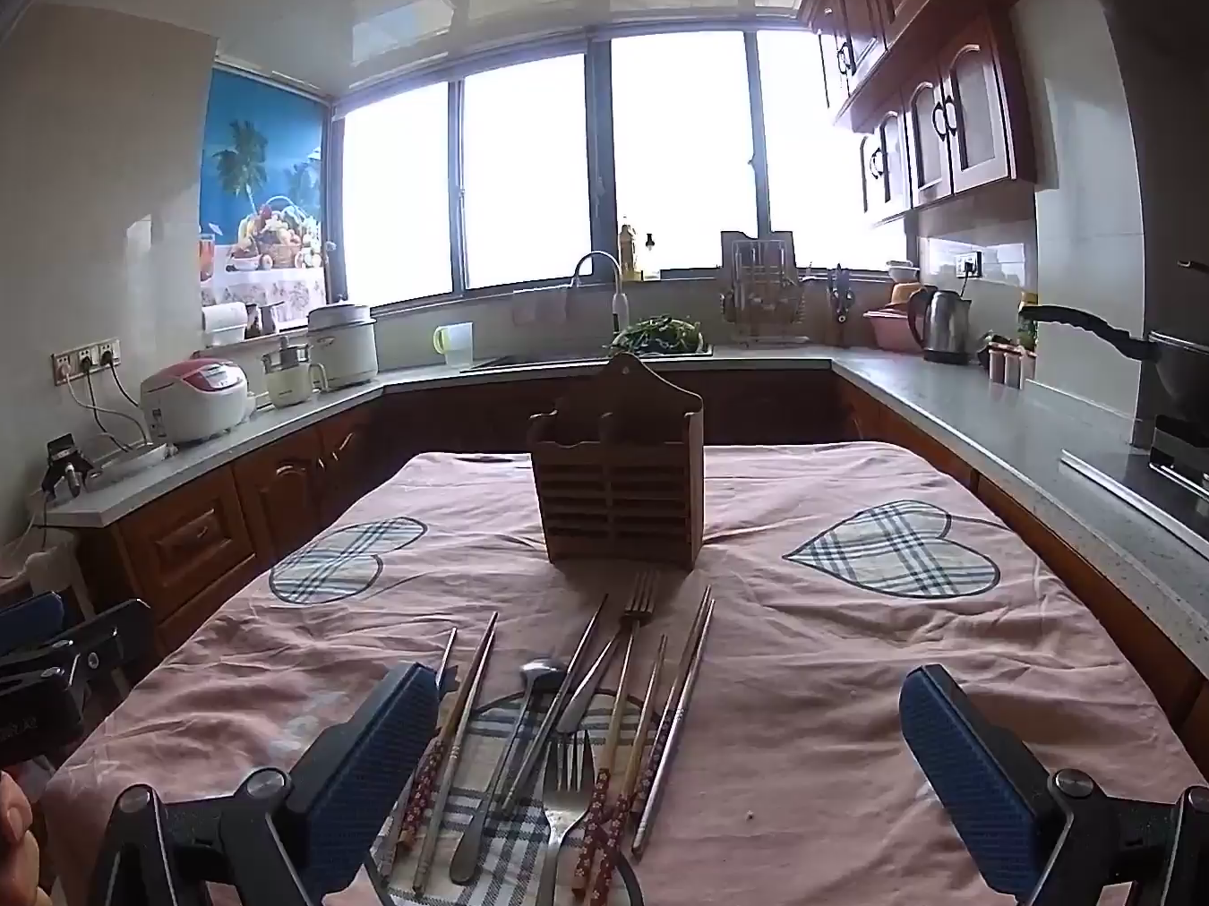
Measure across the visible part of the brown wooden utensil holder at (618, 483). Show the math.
Actual span ≈ 19.4 cm
Opposite edges: (613, 560), (618, 350)
Span in pixels = √((618 − 613)² + (560 − 350)²) = 210 px
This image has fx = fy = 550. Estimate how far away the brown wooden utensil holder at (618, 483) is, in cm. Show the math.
Depth = focal length × actual span ÷ span in pixels = 550 × 19.4 ÷ 210 = 50.8 cm
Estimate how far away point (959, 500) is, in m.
0.58
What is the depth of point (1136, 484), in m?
0.44
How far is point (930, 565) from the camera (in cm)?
44.5
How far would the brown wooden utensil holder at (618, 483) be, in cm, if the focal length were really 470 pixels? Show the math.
Depth = focal length × actual span ÷ span in pixels = 470 × 19.4 ÷ 210 = 43.4 cm
